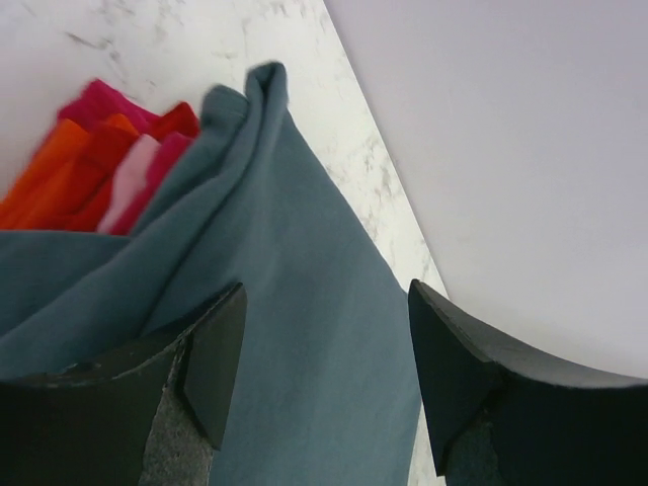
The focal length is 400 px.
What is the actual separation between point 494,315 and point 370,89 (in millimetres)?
410

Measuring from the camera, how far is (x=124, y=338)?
116 millimetres

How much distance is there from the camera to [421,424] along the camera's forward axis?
1.796 feet

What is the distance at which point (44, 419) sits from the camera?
0.049 meters

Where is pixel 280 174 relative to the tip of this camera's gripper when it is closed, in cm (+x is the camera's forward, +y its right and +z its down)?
(2.0, -1.9, -4.8)

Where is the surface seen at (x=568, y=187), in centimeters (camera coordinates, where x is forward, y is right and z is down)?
(42.2, 25.6, -6.1)

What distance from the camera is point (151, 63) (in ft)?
0.783

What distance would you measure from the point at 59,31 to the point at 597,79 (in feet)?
1.294

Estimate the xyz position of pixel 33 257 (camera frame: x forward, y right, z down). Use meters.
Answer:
(0.126, -0.095, 0.004)

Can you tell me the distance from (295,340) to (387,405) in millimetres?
99

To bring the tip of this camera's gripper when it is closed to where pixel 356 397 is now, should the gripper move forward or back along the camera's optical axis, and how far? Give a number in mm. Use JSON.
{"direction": "forward", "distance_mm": 60}

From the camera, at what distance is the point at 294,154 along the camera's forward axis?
0.580 feet

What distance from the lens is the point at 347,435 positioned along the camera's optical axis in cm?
20.2

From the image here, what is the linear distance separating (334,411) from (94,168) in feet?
0.501

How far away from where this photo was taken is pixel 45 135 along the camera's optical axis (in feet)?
0.635

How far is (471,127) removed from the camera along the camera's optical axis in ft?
1.371

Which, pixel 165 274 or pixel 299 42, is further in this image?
pixel 299 42

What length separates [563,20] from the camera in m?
0.318

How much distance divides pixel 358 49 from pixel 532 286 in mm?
390

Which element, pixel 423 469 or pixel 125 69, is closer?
pixel 125 69

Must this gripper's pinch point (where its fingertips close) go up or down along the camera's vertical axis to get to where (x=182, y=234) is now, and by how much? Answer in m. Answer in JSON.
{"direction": "up", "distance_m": 0.022}

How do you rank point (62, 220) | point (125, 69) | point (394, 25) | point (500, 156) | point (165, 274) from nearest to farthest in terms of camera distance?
point (165, 274) → point (62, 220) → point (125, 69) → point (394, 25) → point (500, 156)

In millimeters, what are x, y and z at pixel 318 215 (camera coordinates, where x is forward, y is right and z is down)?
(190, -5, -14)

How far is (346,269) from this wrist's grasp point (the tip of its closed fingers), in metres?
0.058

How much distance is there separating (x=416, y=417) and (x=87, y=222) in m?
0.237

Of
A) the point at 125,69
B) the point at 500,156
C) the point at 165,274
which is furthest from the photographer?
the point at 500,156

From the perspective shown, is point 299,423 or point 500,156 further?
point 500,156
